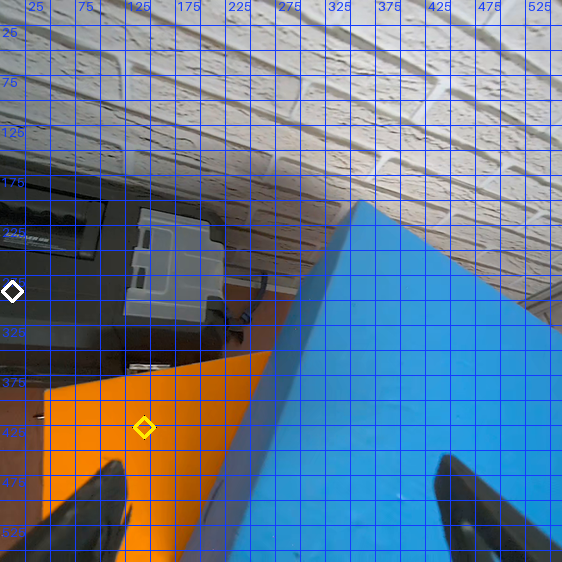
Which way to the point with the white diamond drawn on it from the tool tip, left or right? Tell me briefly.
Left, I think.

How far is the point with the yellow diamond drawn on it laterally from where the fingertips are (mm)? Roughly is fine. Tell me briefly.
Around 101 mm to the left.

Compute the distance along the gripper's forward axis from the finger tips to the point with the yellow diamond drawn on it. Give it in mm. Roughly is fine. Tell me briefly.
Estimated 96 mm.

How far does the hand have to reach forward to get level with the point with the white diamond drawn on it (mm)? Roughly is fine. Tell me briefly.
About 197 mm.

